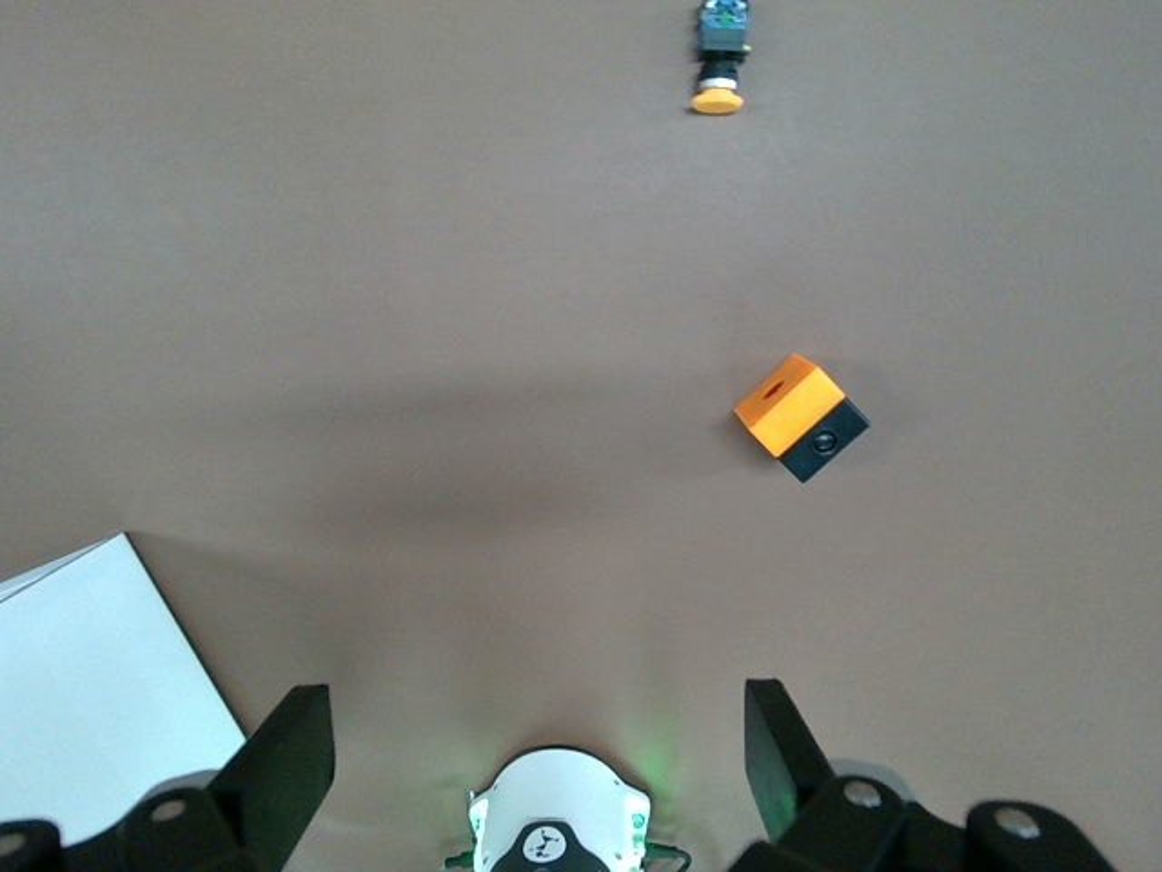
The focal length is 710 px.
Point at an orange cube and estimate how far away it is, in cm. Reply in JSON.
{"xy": [799, 416], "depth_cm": 54.5}
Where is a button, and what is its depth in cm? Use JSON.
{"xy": [721, 55], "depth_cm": 52.6}
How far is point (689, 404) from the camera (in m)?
0.619
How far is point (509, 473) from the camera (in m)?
0.641
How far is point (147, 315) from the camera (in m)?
0.614
